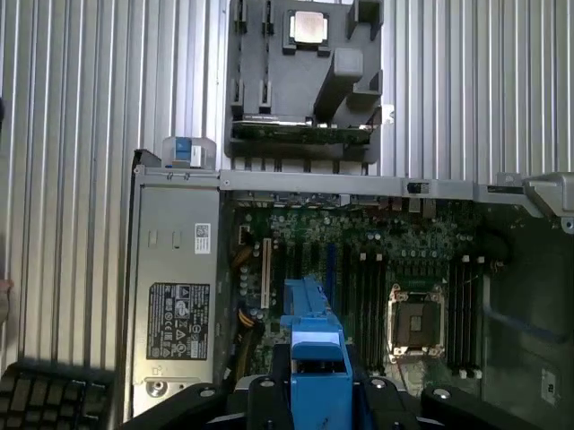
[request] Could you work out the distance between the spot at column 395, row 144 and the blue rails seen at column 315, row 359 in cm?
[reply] Approx. 42.4cm.
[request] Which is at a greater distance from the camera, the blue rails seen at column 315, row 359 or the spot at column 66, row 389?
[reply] The spot at column 66, row 389.
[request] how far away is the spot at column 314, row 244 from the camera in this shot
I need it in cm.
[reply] Approx. 44.8cm.
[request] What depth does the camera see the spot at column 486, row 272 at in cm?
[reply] Approx. 46.1cm.
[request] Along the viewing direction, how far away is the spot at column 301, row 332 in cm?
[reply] Approx. 11.6cm.
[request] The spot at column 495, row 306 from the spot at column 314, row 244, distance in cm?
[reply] Approx. 24.7cm.
